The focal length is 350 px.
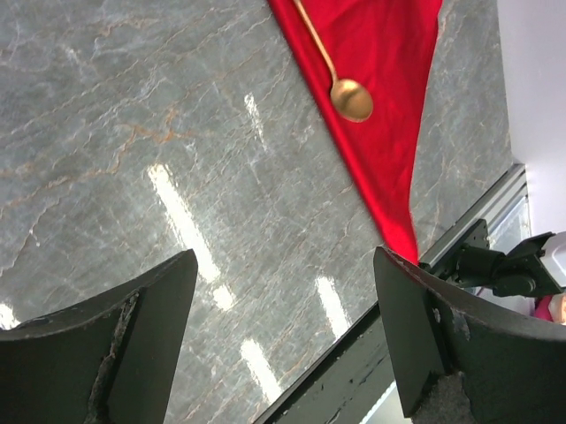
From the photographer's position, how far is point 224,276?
0.32 metres

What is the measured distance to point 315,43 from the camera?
354 mm

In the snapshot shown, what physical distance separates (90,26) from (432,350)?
28.3 centimetres

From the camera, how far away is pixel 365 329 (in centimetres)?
45.9

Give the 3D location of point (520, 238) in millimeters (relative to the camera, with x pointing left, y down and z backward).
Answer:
(-506, 54, -749)

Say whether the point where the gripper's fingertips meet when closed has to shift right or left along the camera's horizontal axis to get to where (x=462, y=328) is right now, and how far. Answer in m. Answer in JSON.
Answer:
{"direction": "right", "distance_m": 0.039}

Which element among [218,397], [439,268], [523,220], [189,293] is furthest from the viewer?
[523,220]

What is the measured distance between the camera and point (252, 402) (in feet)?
1.18

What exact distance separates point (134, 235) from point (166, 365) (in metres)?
0.18

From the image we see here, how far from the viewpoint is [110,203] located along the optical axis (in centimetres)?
25.9

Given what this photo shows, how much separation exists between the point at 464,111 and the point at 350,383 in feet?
1.48

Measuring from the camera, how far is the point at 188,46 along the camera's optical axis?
0.921 ft

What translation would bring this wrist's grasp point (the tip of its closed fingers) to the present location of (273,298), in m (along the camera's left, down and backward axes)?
(0.013, 0.070, -0.212)

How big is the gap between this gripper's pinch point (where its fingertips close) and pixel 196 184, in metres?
0.17

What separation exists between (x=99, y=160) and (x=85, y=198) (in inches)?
1.15

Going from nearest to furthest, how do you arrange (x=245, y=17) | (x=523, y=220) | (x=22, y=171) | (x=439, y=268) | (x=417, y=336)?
(x=417, y=336)
(x=22, y=171)
(x=245, y=17)
(x=439, y=268)
(x=523, y=220)

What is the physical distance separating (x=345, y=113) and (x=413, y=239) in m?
0.22

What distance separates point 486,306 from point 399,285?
1.31 inches

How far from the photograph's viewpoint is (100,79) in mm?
246

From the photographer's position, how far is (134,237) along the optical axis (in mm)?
271

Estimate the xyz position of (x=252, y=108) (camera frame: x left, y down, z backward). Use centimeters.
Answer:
(3.3, -9.8, -32.2)

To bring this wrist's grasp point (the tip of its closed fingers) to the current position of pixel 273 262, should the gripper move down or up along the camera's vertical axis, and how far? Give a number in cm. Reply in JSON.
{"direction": "down", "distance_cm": 3.2}

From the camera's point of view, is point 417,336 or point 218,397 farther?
point 218,397

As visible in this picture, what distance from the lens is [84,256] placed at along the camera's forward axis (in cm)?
25.2

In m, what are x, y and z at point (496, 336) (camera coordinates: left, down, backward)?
(-0.038, 0.022, -0.062)

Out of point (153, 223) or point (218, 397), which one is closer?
point (153, 223)

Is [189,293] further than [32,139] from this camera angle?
No
